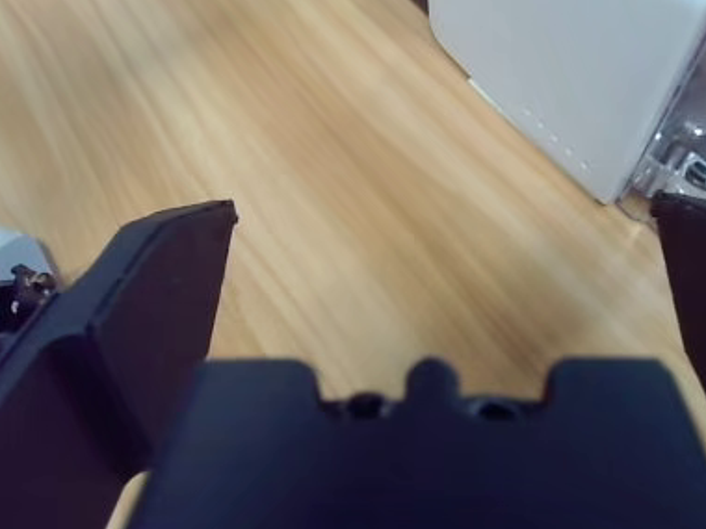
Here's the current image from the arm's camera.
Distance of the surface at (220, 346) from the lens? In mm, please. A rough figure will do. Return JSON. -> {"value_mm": 302}
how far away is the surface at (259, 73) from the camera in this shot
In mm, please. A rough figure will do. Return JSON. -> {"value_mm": 376}
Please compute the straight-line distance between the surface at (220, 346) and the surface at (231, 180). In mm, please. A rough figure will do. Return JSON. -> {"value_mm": 102}
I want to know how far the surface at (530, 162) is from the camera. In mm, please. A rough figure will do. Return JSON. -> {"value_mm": 318}
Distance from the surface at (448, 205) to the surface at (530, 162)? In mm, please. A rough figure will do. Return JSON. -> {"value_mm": 57}
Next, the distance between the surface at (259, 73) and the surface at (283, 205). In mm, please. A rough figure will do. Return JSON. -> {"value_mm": 106}
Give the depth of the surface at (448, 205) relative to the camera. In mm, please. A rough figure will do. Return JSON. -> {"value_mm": 315}
